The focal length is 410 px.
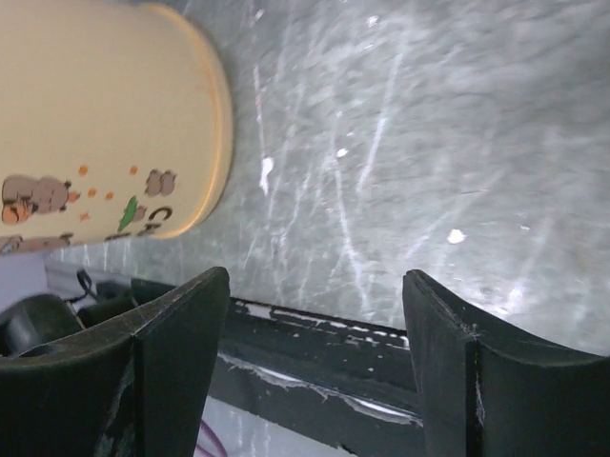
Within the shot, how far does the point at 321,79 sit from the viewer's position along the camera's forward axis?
31.8cm

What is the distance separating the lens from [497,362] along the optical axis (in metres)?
0.065

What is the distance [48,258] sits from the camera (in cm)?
71.9

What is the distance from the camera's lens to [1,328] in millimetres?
427

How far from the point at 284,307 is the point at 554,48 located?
28.5cm

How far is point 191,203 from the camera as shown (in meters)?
0.393

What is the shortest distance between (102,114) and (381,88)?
201 mm

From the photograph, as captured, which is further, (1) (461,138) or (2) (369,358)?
(2) (369,358)

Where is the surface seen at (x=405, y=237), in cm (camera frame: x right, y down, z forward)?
(7.2, 0.6, 29.2)

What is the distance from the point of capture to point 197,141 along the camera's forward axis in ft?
1.194

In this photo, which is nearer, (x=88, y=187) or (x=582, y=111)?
(x=582, y=111)

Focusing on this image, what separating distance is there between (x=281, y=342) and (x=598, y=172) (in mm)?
285

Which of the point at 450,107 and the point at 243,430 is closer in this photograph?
the point at 450,107

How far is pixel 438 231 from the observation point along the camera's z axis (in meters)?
0.275

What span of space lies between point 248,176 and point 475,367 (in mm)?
331

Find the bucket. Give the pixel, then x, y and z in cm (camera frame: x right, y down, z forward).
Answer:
(63, 114), at (-16.3, -7.7, 28.7)

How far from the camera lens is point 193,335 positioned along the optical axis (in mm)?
116

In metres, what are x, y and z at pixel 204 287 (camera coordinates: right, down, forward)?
(-0.030, 0.018, 0.126)
